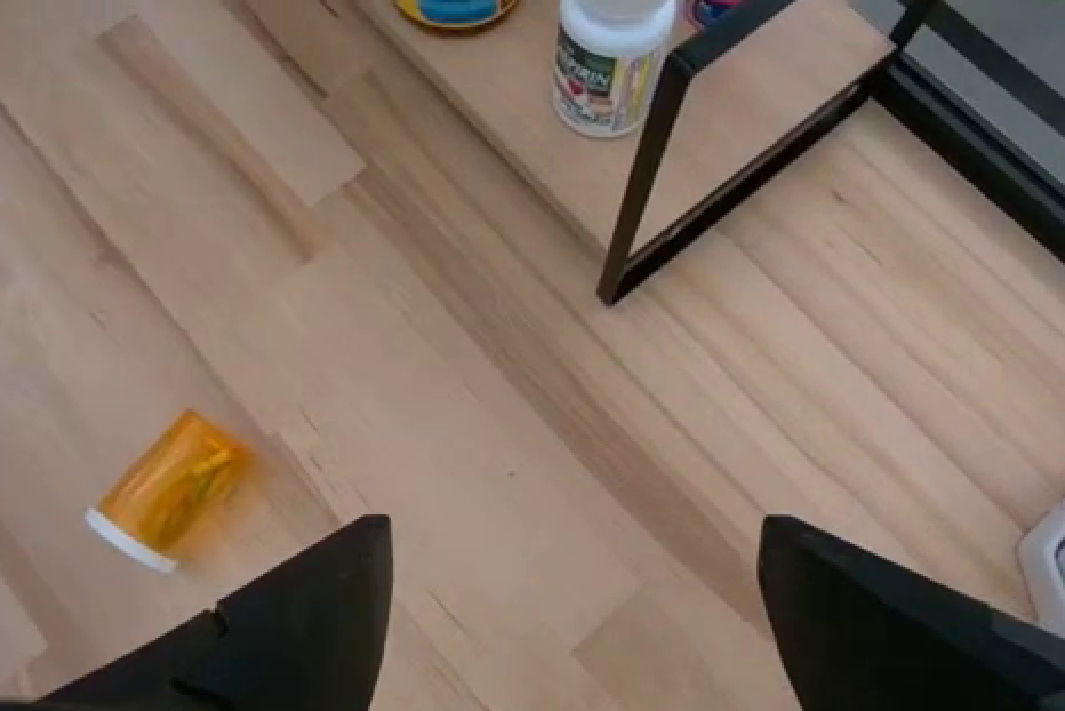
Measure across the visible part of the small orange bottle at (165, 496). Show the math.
Real span ≈ 6.9 cm
Edges: (123, 552), (218, 426)
Apparent span = √((218 - 123)² + (552 - 426)²) = 158 px
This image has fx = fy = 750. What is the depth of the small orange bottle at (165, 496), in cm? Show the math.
Distance from the camera = focal length · real span / apparent span = 750 · 6.9 / 158 = 32.8 cm
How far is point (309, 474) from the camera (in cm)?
37.3
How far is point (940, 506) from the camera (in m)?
0.371
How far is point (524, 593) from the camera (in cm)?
35.8
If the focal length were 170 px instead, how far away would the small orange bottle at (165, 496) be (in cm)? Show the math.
Distance from the camera = focal length · real span / apparent span = 170 · 6.9 / 158 = 7.4 cm
